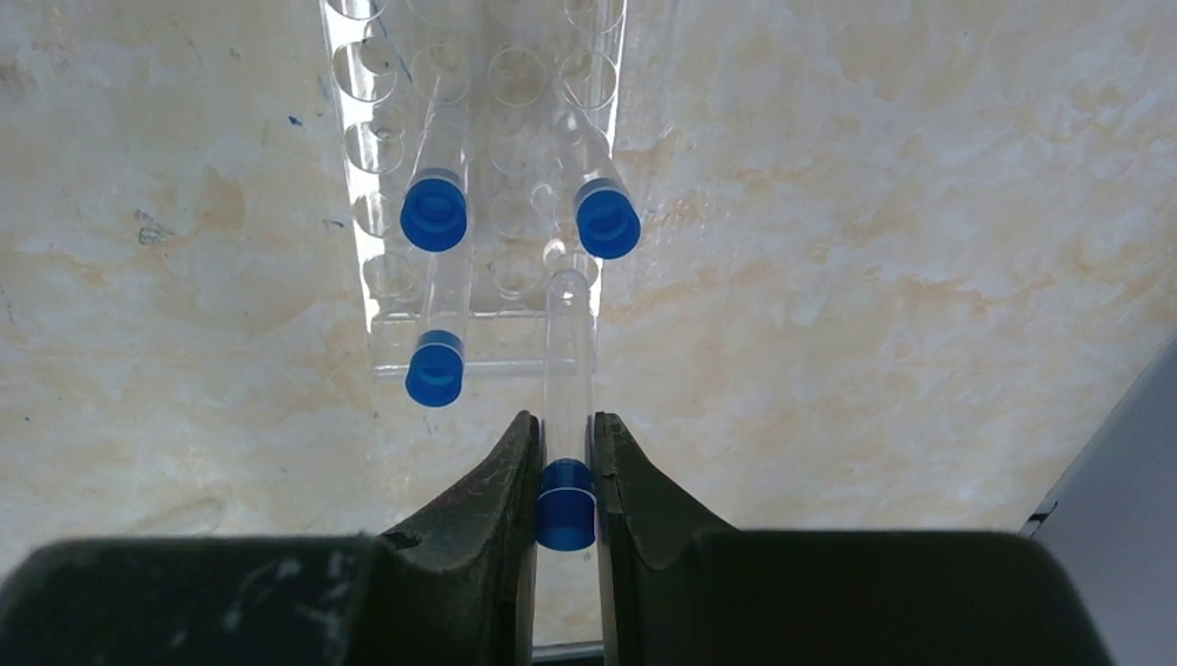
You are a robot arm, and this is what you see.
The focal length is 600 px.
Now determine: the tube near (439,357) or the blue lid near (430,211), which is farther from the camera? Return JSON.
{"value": "tube"}
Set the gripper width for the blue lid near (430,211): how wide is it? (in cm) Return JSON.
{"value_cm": 1.2}
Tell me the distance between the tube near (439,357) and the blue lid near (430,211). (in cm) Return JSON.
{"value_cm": 3.6}
